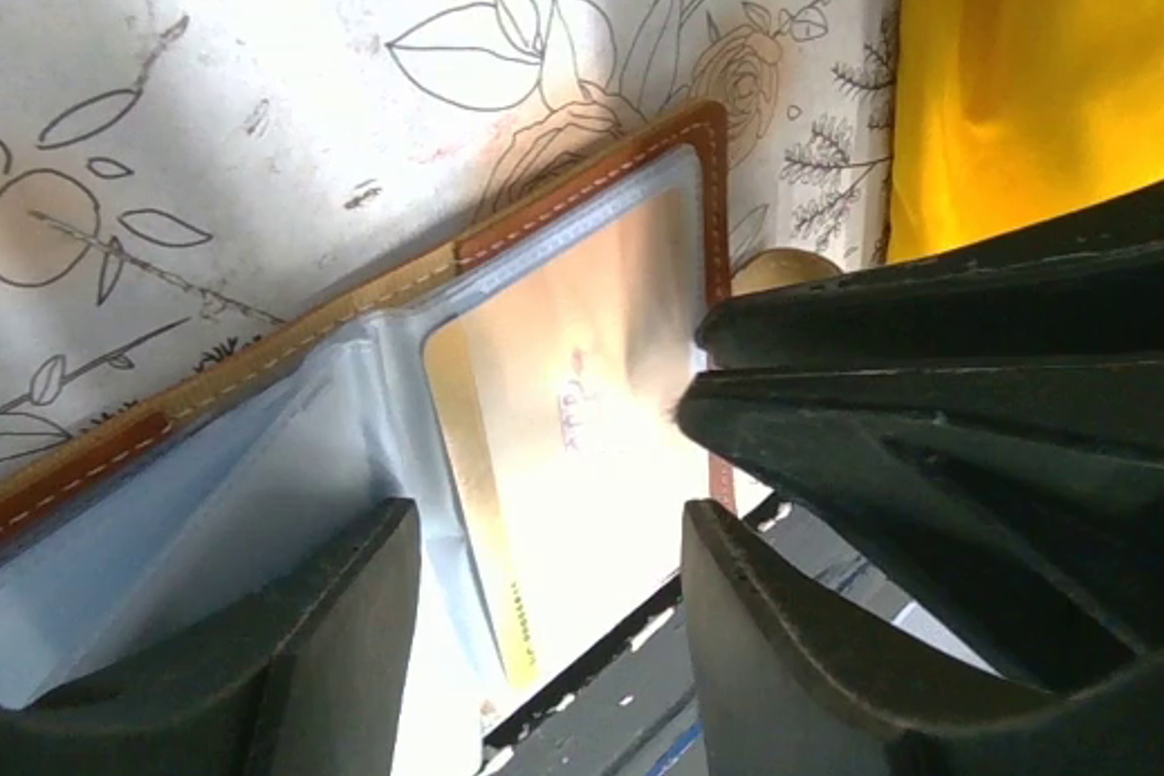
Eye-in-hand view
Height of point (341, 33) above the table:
0.0 cm
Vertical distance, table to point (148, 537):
0.0 cm
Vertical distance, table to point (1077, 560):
8.0 cm
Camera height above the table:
10.3 cm
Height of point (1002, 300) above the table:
5.4 cm
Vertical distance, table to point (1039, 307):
5.9 cm
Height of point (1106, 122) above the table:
4.2 cm
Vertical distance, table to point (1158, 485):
8.5 cm
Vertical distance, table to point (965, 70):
1.6 cm
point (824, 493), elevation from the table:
4.3 cm
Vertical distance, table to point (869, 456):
5.0 cm
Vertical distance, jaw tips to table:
1.9 cm
